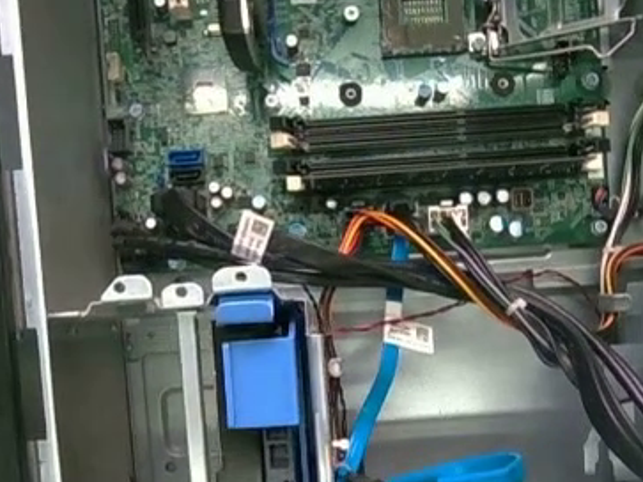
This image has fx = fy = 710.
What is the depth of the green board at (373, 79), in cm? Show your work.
Actual size ≈ 24.4 cm
Edge pixels: (105, 79), (603, 79)
Size in pixels = 603 - 105 = 498 px
Distance from the camera = focal length × actual size / size in pixels = 710 × 24.4 / 498 = 34.8 cm
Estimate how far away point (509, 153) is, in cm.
33.7
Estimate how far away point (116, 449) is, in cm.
33.1
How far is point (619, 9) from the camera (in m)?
0.322
